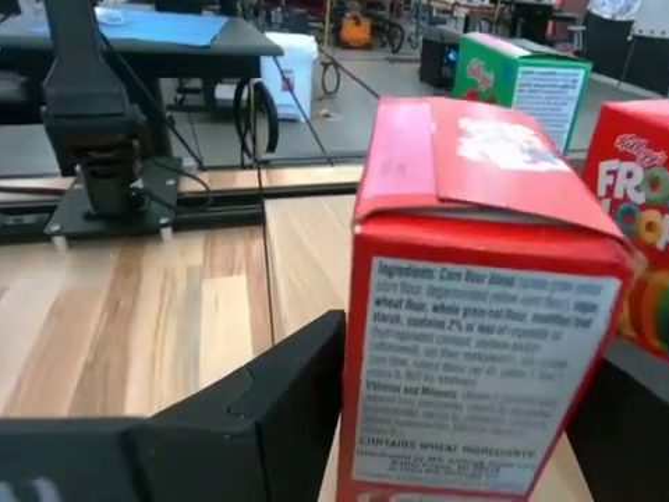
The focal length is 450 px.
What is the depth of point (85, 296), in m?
0.434
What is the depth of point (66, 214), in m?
0.506
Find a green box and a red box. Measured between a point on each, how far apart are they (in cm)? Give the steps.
Green box: at (519, 75), depth ≈ 21.6 cm
Red box: at (491, 274), depth ≈ 6.6 cm
Gap in the image plane ≈ 9.8 cm
Depth gap = 21.6 - 6.6 = 15.0 cm
Distance = sqrt(gap in the image plane^2 + depth gap^2) = sqrt(9.8^2 + 15.0^2) = 17.9 cm
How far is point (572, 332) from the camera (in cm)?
7.1
